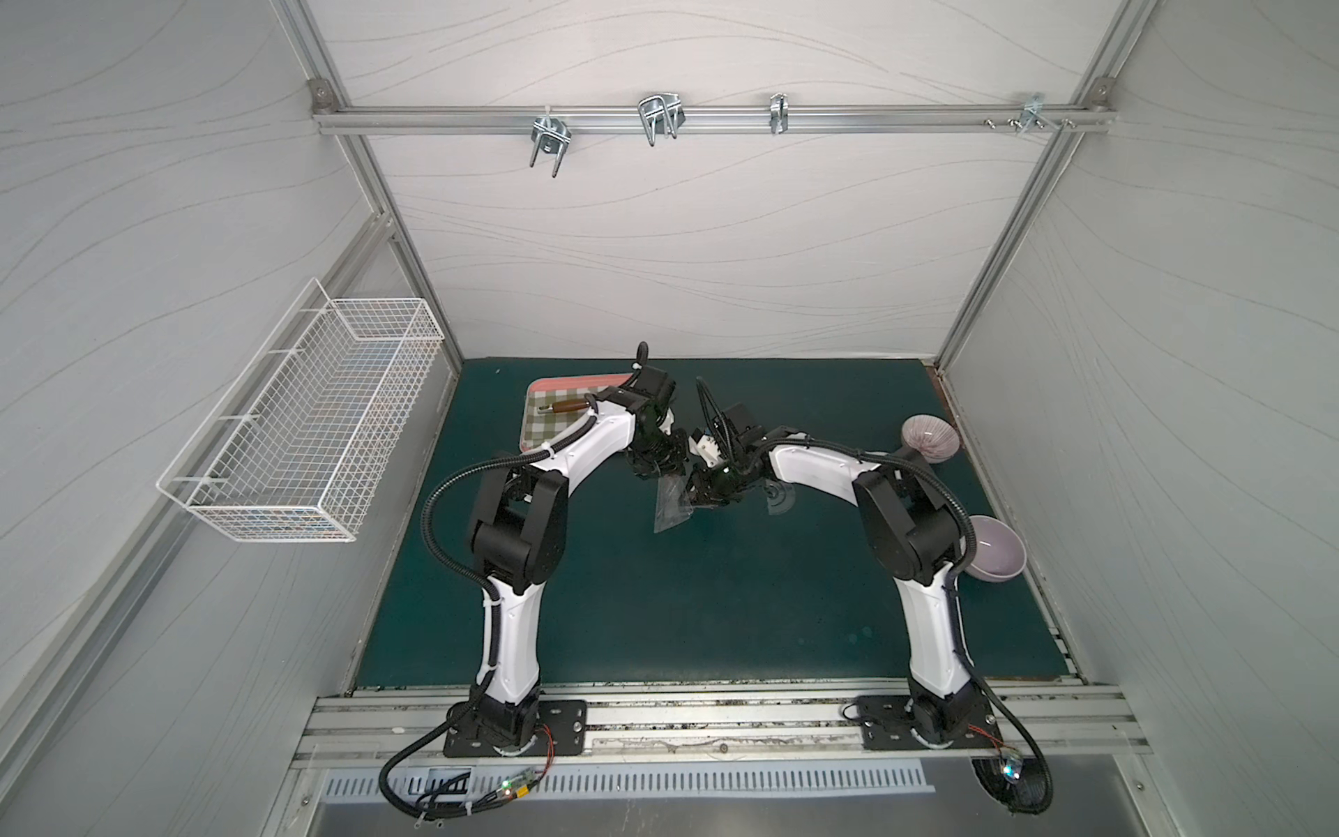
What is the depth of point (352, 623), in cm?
84.3
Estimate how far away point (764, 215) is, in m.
0.99
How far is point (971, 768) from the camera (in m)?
0.72
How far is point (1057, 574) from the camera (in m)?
0.92
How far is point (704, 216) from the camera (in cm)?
98.8
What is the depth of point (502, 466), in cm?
54.8
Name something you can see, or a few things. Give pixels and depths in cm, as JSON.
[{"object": "aluminium base rail", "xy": [373, 729], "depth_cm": 75.9}, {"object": "white wire basket", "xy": [297, 443], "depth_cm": 69.3}, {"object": "purple patterned bowl", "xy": [935, 440], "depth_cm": 106.5}]
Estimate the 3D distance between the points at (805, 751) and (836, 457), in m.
0.44
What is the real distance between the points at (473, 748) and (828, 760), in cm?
51.0
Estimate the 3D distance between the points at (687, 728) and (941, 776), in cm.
36.2
